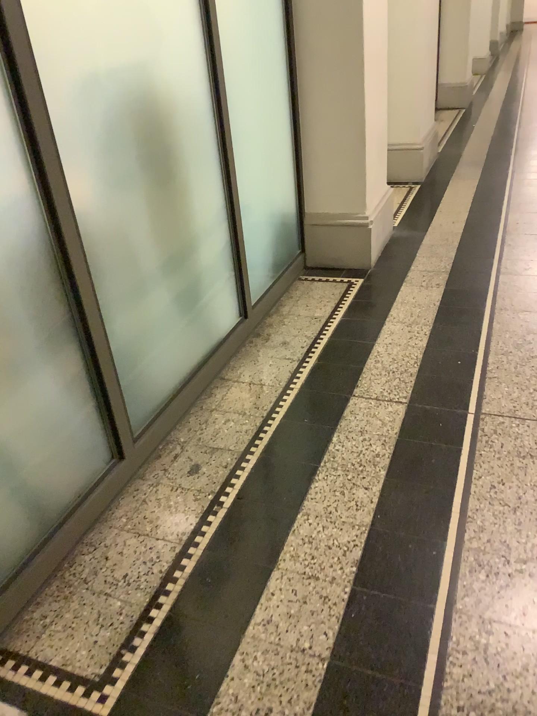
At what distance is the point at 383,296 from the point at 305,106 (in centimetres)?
102

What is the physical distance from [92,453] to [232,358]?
0.89m

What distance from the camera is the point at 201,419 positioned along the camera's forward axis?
7.02 ft

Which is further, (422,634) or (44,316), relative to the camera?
(44,316)

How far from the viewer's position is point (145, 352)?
1.94m

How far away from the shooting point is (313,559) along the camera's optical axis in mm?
1542

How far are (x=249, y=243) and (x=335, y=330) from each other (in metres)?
0.54

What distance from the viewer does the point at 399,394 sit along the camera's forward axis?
7.05 ft

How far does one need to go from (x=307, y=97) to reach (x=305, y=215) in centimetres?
59

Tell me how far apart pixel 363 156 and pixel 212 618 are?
2.35m

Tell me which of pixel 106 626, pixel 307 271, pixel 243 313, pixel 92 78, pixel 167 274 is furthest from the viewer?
pixel 307 271

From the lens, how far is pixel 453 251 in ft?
10.8

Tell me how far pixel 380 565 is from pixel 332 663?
29 centimetres

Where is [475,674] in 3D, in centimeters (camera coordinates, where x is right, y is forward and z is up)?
(44, 124, -68)

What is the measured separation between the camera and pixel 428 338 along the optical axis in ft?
8.15

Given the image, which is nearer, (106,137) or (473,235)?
(106,137)

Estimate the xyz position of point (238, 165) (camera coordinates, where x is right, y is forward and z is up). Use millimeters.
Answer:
(-119, 2400, 747)

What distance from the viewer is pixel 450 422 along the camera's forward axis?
6.49ft

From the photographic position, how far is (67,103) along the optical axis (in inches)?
58.4

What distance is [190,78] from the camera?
203 cm

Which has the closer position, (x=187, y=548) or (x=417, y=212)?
(x=187, y=548)

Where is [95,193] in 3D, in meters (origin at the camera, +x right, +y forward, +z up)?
(-0.47, 1.63, 0.43)

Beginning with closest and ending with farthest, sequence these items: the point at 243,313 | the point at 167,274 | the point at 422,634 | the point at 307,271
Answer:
the point at 422,634 → the point at 167,274 → the point at 243,313 → the point at 307,271
